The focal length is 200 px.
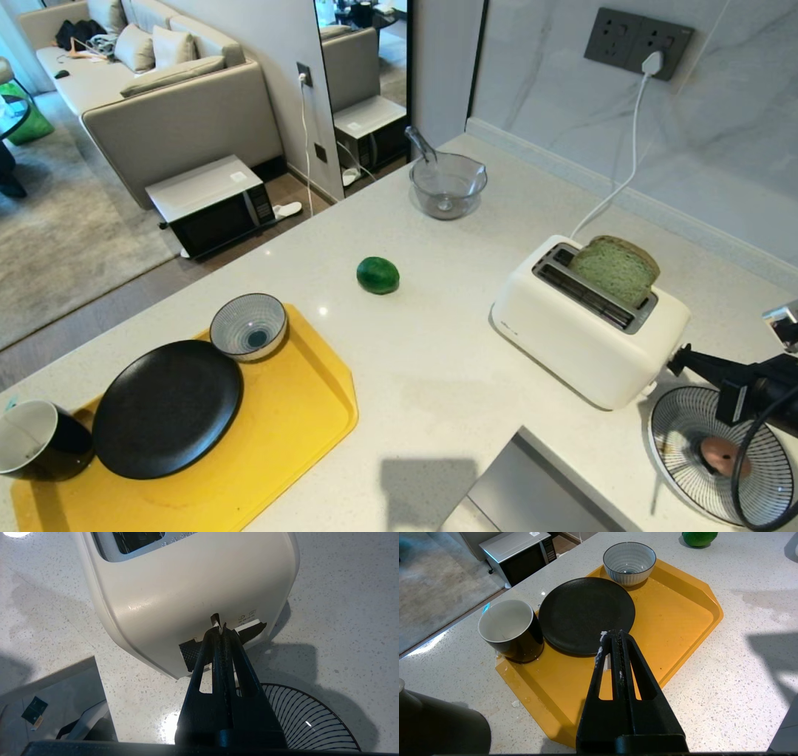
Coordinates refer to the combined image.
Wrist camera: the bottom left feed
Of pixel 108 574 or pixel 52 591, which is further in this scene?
pixel 52 591

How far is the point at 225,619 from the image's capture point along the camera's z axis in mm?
127

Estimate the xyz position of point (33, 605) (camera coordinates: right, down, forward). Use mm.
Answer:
(-261, -63, 312)

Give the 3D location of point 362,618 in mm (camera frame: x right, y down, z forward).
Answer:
(205, -34, 253)

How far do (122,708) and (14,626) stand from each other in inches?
8.73

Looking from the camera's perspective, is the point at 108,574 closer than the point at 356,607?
Yes

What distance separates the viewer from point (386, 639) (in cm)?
24.3

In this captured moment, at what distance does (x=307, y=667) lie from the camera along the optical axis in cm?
24.7

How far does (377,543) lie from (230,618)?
294mm

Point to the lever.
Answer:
(249, 631)

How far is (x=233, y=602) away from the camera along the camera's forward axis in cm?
11.7

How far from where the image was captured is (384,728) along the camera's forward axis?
0.221 meters

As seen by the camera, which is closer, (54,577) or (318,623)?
(318,623)

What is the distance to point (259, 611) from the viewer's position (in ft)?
0.450

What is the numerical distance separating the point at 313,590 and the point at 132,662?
263 mm

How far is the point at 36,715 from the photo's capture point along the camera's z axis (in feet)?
3.593

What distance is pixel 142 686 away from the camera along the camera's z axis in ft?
0.861

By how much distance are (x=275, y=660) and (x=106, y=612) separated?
20.8 centimetres
